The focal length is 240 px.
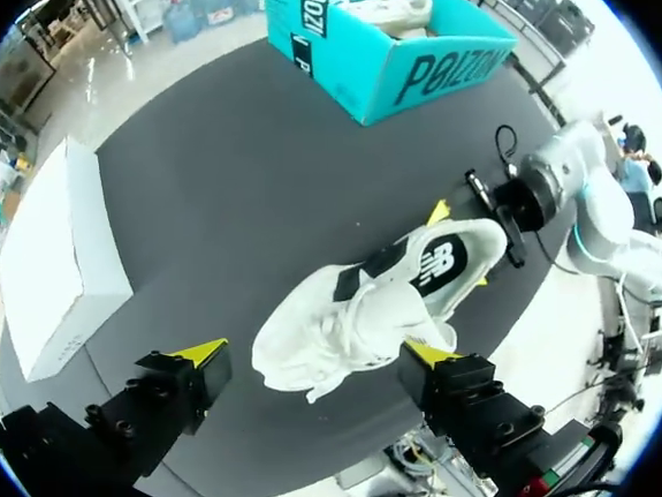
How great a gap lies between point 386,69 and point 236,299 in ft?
1.038

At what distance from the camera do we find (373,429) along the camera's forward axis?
0.876 feet

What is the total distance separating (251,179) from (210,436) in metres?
0.372

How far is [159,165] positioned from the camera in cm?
28.2

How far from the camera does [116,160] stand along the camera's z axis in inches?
10.80

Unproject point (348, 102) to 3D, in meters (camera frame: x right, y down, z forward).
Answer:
(0.027, -0.208, 0.301)

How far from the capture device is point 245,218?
0.287 meters

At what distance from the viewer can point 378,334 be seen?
17.2 centimetres

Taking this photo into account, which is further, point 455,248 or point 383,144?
point 383,144

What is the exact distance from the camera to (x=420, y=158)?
32.5 cm

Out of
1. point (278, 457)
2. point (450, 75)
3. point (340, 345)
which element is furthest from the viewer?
point (450, 75)

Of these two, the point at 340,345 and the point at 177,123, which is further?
the point at 177,123

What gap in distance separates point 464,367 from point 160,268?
338 millimetres

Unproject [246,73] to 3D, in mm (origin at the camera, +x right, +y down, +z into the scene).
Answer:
(-138, -300, 318)

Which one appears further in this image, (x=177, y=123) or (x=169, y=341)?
(x=177, y=123)

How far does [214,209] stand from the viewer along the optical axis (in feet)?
0.931

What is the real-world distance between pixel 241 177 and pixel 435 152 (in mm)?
287

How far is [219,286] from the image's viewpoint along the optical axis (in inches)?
10.72

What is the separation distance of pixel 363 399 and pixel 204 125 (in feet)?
1.478

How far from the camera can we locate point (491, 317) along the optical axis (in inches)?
12.06

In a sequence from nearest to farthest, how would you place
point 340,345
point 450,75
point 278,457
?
point 340,345 < point 278,457 < point 450,75

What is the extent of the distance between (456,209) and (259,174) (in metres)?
0.256

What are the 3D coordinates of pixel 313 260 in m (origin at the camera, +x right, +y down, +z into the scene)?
(-0.020, 0.014, 0.289)
